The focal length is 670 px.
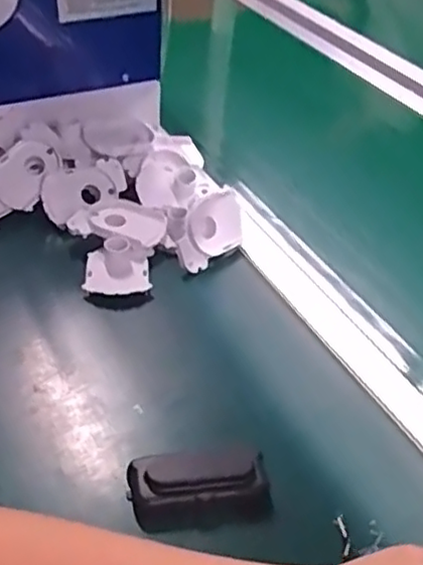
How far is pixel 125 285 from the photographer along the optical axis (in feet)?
2.276

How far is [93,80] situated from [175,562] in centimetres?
65.2

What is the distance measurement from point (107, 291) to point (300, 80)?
3.984ft

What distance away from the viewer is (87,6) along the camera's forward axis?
0.762 metres

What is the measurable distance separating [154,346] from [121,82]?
0.377 meters

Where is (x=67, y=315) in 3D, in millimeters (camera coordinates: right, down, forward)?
(-145, 35, 672)

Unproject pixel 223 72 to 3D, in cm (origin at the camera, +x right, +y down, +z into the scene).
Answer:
(2.4, -47.2, 160.1)

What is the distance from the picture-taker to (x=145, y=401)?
22.95 inches

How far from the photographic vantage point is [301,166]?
6.104 feet

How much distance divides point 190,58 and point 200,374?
1071 millimetres

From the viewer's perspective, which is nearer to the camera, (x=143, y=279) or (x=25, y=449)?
(x=25, y=449)

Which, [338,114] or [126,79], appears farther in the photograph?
[338,114]

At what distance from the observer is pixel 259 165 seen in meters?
1.785

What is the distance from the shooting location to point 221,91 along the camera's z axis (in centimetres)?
162.4

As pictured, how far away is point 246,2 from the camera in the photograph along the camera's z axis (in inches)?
58.61

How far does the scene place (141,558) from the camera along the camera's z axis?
33.6 cm

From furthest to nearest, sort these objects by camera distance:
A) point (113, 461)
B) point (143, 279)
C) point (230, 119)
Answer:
point (230, 119)
point (143, 279)
point (113, 461)

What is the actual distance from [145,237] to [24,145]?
17.9 cm

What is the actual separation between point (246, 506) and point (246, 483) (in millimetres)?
18

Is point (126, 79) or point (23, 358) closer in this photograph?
point (23, 358)

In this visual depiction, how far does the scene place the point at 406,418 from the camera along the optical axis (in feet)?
2.262

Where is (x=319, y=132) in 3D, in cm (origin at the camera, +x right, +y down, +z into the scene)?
(28.0, -38.5, 183.6)

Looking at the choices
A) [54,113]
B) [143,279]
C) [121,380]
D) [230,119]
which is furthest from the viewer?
[230,119]
